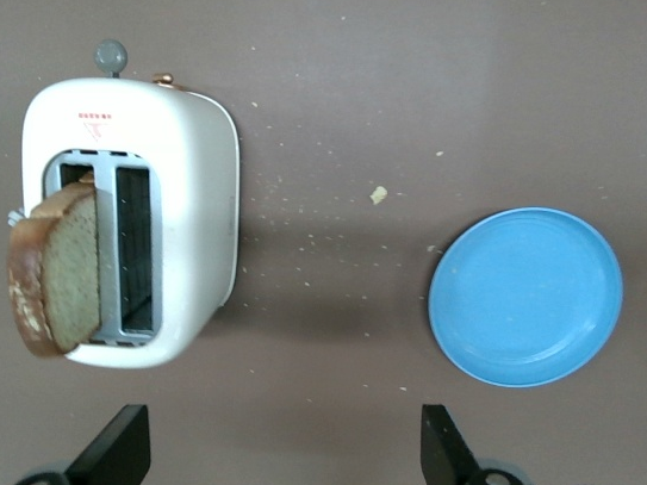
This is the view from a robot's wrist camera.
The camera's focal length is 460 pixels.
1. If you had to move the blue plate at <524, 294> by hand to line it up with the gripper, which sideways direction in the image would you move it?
Left.
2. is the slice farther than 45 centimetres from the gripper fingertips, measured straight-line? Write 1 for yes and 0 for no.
0
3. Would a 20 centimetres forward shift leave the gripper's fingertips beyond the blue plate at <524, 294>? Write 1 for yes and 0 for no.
0
